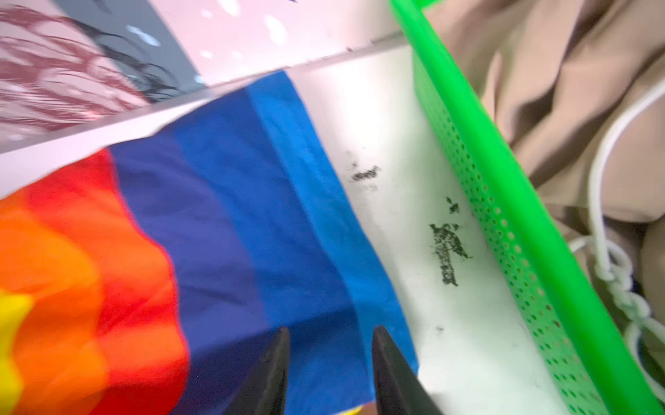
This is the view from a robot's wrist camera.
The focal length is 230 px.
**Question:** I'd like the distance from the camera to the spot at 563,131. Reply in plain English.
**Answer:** From where the picture was taken, the spot at 563,131 is about 0.139 meters away.

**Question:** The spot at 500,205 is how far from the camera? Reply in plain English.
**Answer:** The spot at 500,205 has a depth from the camera of 0.104 meters.

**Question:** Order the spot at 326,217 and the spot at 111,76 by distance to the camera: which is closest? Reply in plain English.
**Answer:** Between the spot at 326,217 and the spot at 111,76, the one more in the foreground is the spot at 326,217.

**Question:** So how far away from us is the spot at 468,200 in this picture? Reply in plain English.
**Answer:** The distance between the lens and the spot at 468,200 is 0.197 meters.

